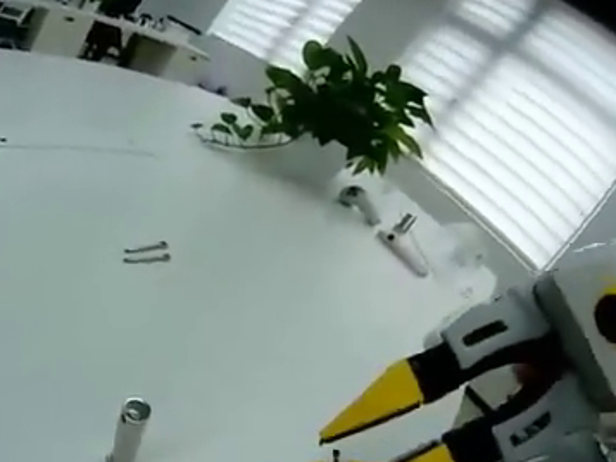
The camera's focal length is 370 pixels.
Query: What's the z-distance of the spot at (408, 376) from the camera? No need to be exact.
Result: about 14 centimeters
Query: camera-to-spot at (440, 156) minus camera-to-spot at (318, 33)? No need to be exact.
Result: about -56 centimeters
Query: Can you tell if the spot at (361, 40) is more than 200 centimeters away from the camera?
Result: yes
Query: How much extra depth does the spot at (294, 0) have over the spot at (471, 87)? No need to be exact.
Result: about 83 centimeters
